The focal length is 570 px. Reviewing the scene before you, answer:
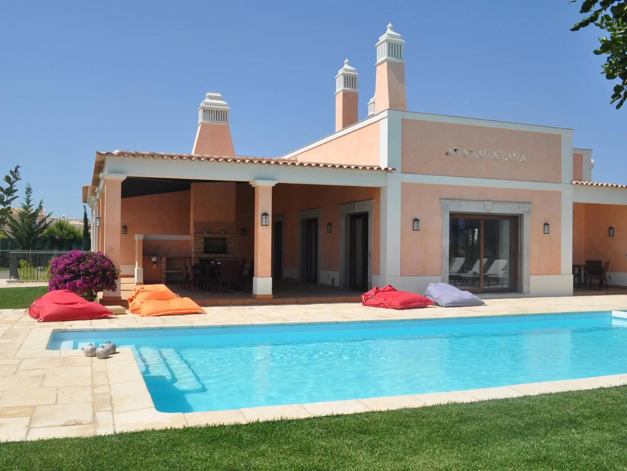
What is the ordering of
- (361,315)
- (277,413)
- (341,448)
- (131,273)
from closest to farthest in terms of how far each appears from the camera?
(341,448) < (277,413) < (361,315) < (131,273)

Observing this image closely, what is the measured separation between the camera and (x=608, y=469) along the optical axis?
11.5 feet

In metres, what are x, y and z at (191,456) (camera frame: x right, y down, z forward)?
(-0.78, 1.41, 3.64)

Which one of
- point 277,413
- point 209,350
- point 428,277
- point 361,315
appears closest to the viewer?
point 277,413

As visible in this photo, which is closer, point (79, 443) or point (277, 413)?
point (79, 443)

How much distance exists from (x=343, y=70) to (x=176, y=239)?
8.19 m

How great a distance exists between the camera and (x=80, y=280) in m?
11.3

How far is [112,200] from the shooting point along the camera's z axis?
1232 cm

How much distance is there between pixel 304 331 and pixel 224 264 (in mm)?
7023

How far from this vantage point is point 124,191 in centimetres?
1904

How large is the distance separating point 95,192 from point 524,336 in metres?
13.8

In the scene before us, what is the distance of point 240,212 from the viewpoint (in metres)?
21.4

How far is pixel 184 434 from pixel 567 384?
3977mm

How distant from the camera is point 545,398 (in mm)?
5196

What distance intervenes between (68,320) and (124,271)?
11.2m

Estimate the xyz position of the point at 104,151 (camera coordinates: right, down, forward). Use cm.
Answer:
(-446, -179, 1224)

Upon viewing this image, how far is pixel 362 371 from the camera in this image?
759 cm

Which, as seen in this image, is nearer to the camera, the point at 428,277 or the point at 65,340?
the point at 65,340

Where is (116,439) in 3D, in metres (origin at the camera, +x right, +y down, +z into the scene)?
(-1.36, 1.41, 3.96)

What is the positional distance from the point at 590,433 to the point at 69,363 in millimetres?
5301

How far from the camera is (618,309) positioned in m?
12.9

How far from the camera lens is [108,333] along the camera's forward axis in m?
9.17

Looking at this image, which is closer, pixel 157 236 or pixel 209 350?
pixel 209 350
